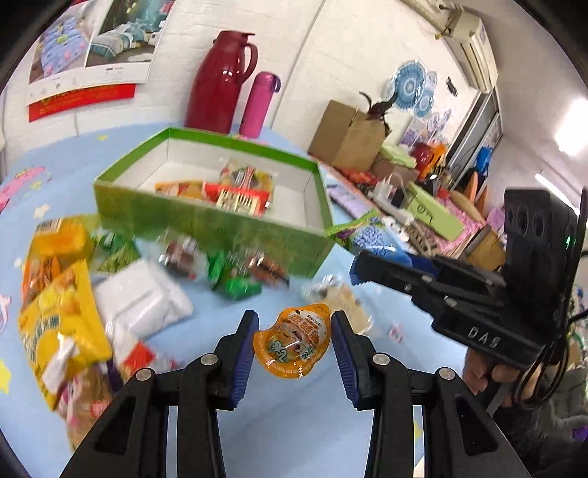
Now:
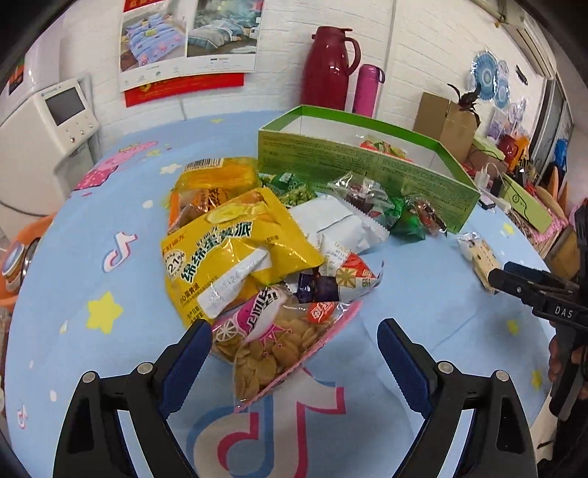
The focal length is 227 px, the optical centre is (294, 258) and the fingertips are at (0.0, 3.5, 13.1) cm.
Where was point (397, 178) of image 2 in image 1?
[228, 228]
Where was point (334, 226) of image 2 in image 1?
[131, 307]
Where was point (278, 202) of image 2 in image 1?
[88, 281]
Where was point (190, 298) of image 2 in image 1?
[39, 375]
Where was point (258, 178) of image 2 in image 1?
[89, 239]
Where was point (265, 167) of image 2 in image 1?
[103, 219]
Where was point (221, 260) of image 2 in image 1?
[46, 348]
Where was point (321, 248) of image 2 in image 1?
[112, 339]
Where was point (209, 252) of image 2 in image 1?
[39, 340]
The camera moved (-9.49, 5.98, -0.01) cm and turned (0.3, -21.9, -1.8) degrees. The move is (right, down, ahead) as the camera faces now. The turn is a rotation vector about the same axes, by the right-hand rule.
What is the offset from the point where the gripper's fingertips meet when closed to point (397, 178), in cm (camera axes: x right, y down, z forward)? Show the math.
In image 1: (228, 228)
Lens distortion: too large to triangulate
Depth by eye ≈ 22.2 cm
Right of the camera ≈ 11.3 cm
Down from the camera ≈ -8.9 cm
From the fingertips = (right, down, depth) - fingertips = (11.3, -8.9, 22.2) - (0.0, 3.5, 13.1) = (11.3, -12.4, 9.1) cm
Between the fingers? no
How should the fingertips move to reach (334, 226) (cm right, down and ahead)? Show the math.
In image 1: (131, 307)
Lens distortion: too large to triangulate
Depth by eye ≈ 17.7 cm
Right of the camera = (x - centre x) × depth / focal length = (334 - 294) × 17.7 / 227 = 3.1 cm
Down from the camera = (y - centre y) × depth / focal length = (226 - 258) × 17.7 / 227 = -2.5 cm
From the fingertips = (right, down, depth) - fingertips = (3.1, -2.5, 17.7) - (0.0, 3.5, 13.1) = (3.1, -6.0, 4.6) cm
Between the fingers? no
